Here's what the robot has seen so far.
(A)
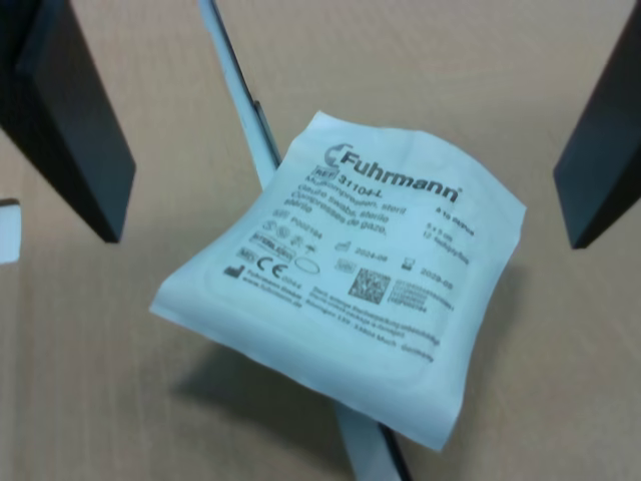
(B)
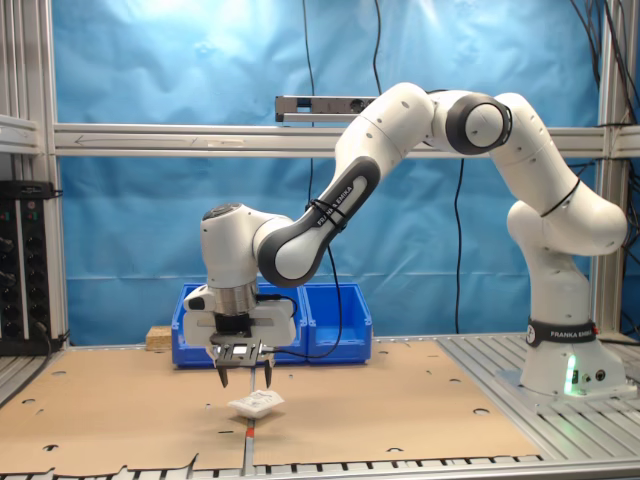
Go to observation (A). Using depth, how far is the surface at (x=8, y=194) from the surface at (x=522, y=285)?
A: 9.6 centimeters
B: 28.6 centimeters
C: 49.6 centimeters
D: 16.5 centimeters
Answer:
D
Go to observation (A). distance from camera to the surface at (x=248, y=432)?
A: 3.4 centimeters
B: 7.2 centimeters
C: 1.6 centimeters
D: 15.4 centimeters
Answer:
D
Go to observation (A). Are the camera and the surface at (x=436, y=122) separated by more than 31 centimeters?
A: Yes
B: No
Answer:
B
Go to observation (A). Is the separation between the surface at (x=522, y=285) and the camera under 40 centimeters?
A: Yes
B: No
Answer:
A
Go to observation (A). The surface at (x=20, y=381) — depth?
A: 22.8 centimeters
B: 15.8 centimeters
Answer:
B
